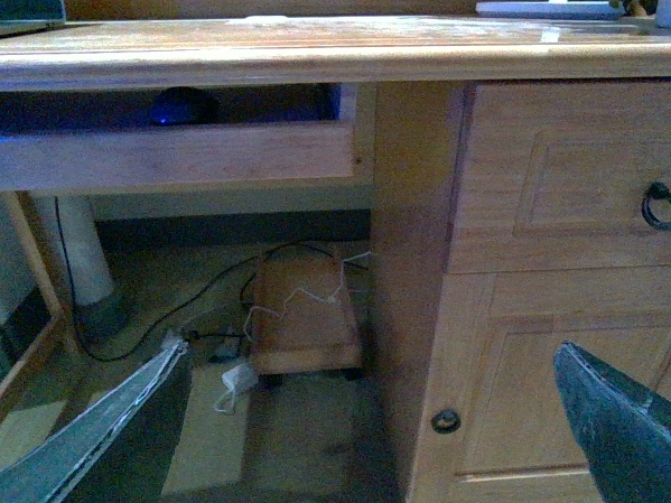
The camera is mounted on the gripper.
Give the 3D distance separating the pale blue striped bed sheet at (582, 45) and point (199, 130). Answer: pale blue striped bed sheet not found
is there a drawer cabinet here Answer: yep
